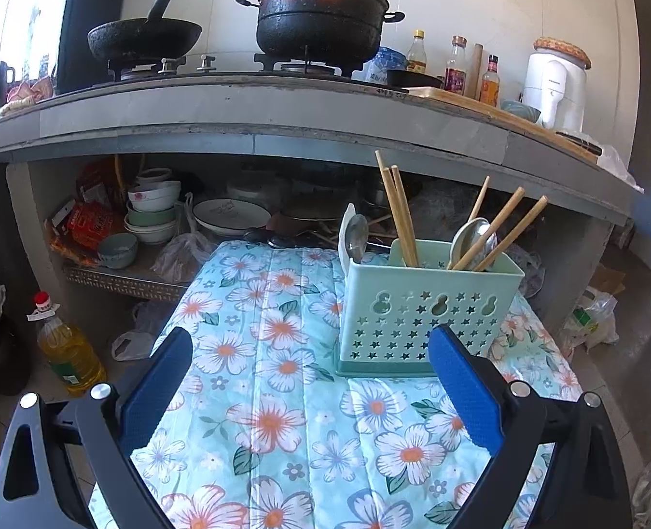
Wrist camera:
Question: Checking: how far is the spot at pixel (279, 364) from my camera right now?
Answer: Around 305mm.

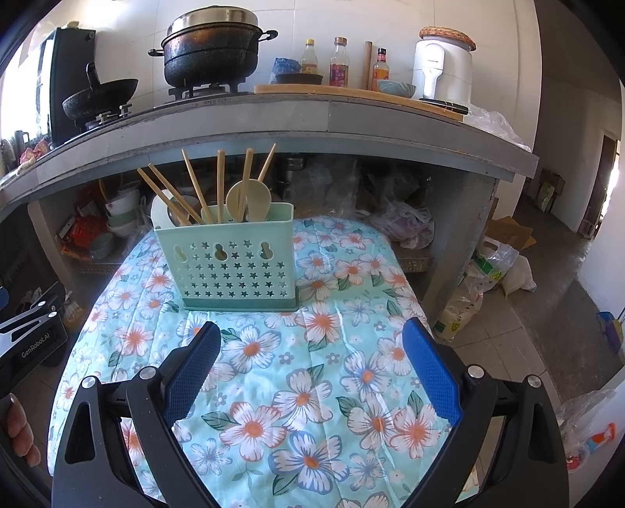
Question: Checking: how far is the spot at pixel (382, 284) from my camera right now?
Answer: Around 394mm.

